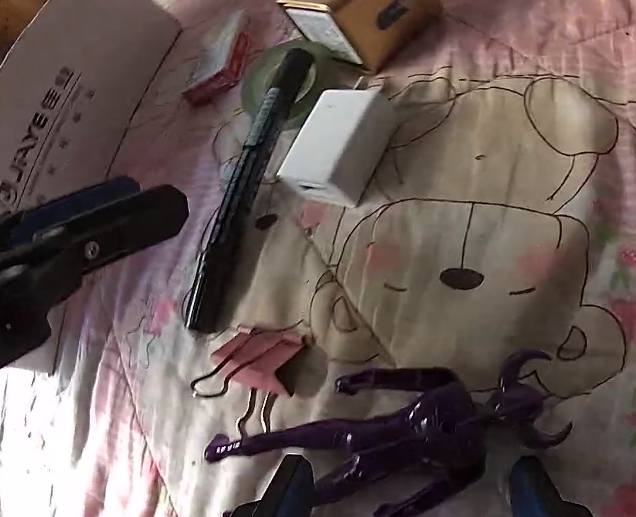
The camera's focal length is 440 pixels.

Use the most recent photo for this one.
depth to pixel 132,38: 30.2 cm
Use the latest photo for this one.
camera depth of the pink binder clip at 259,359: 15.3 cm
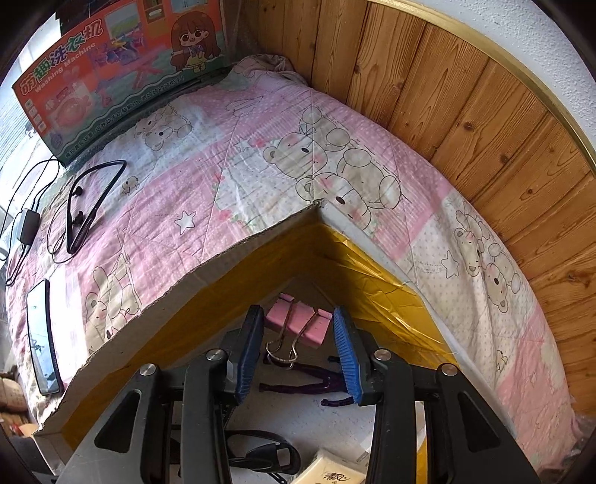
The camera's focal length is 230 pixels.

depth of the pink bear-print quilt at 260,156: 27.8 cm
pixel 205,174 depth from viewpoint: 26.2 cm
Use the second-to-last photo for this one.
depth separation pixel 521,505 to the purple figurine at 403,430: 2.3 cm
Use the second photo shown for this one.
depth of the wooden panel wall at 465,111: 19.6 cm
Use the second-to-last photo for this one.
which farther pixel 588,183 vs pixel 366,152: pixel 366,152
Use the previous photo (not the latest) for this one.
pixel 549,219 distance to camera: 11.9 cm
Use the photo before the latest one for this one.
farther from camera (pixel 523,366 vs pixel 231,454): pixel 231,454
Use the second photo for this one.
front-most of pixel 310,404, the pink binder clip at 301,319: the pink binder clip at 301,319
